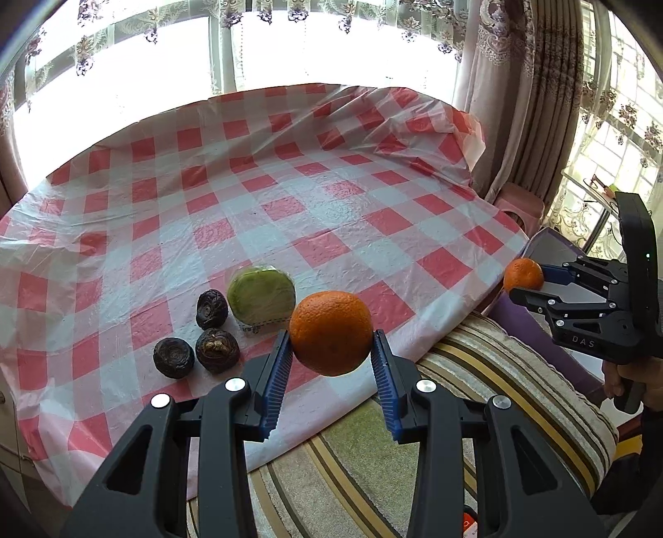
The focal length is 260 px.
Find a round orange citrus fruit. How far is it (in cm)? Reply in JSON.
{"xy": [330, 327], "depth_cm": 10.7}
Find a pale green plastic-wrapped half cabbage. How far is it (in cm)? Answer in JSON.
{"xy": [261, 294], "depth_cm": 21.2}
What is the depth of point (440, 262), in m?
0.305
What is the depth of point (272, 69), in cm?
52.2
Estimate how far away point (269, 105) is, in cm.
51.9
